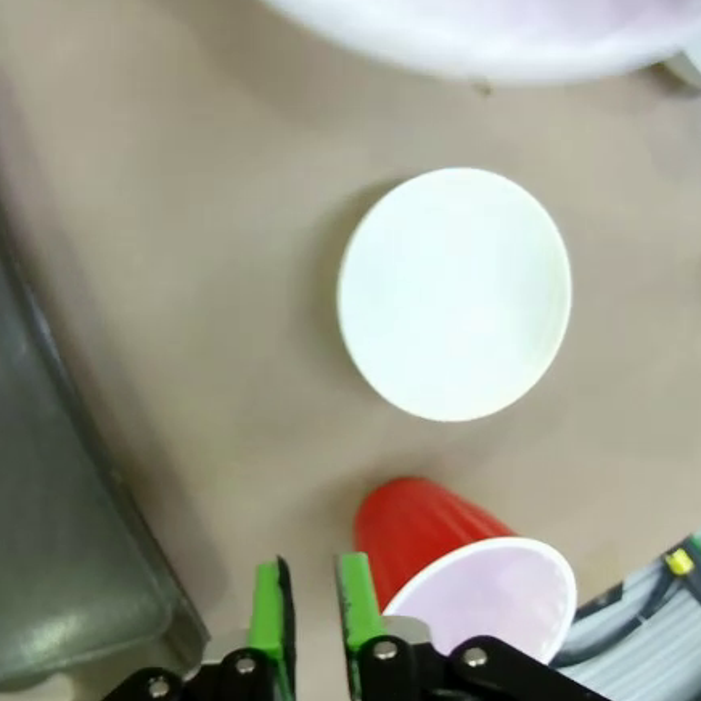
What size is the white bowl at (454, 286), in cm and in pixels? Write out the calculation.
Real size ≈ 12.9 cm
Edges: (454, 169), (454, 420)
Size in pixels = 420 - 169 = 251 px
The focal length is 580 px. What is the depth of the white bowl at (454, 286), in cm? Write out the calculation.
Distance = focal length × real size / size in pixels = 580 × 12.9 / 251 = 29.8 cm
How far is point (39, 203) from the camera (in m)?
0.248
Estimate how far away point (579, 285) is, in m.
0.330
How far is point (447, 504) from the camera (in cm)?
27.2
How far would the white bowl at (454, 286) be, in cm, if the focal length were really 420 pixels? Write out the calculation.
Distance = focal length × real size / size in pixels = 420 × 12.9 / 251 = 21.6 cm
